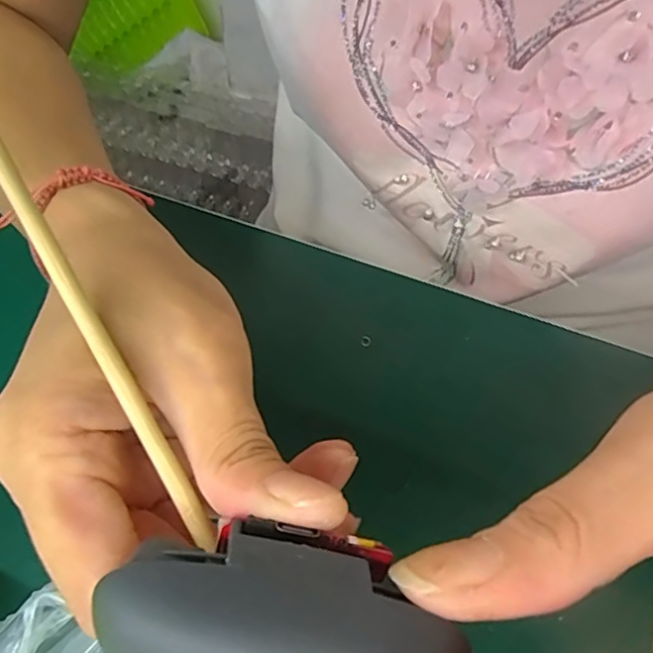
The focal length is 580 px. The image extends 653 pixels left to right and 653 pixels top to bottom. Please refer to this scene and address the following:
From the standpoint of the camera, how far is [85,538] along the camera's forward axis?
0.110 meters

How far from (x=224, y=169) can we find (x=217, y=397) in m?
0.841

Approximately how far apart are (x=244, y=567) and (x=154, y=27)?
1069 millimetres

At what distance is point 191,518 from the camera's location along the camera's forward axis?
125 mm

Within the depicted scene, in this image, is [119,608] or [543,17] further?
[543,17]

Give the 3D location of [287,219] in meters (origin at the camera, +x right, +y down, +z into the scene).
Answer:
(-0.027, -0.069, 0.385)

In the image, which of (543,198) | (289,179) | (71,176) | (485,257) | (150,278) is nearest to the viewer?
(150,278)

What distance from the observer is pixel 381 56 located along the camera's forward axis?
235 mm

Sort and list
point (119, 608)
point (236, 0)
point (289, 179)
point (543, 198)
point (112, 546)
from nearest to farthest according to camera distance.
point (119, 608) < point (112, 546) < point (543, 198) < point (289, 179) < point (236, 0)

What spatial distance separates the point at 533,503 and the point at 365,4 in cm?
18.9

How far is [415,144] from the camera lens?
260 mm

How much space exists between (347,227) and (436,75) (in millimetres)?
133

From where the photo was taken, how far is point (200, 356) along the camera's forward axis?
0.433 ft

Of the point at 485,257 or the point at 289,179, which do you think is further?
the point at 289,179

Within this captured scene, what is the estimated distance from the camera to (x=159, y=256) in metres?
0.154

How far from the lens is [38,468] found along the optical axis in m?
0.113

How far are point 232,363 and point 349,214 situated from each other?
0.783 ft

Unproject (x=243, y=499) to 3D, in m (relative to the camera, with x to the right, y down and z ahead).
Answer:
(-0.017, 0.036, 0.116)

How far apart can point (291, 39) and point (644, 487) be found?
8.21 inches

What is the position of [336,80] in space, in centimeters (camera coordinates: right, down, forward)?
(0.3, -9.9, 24.8)

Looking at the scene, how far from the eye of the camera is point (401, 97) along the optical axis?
0.802ft

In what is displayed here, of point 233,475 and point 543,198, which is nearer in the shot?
point 233,475

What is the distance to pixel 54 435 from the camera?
116 mm
